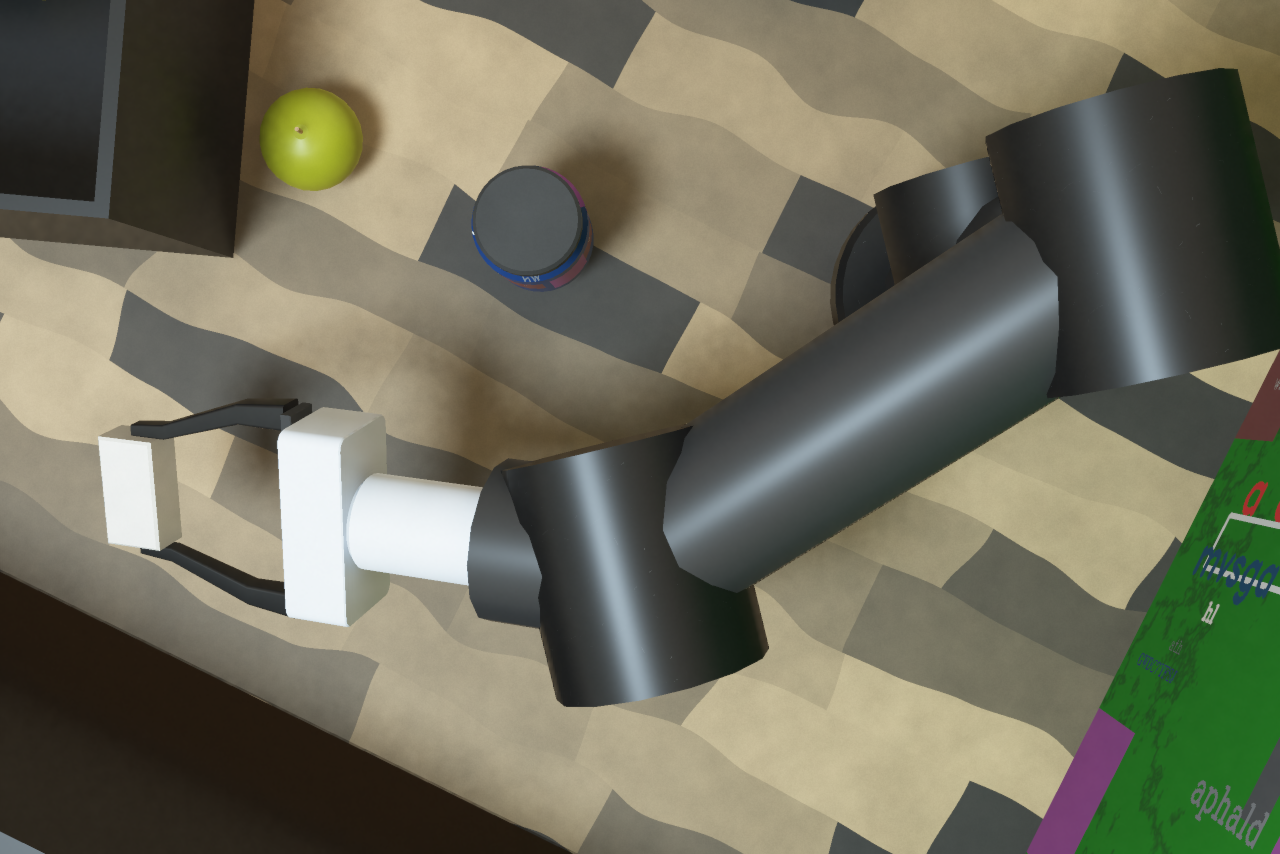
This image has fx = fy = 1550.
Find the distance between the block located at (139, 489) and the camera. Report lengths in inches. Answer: 31.8 inches
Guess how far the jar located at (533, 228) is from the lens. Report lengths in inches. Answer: 33.3 inches
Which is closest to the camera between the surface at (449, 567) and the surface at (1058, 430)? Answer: the surface at (449, 567)
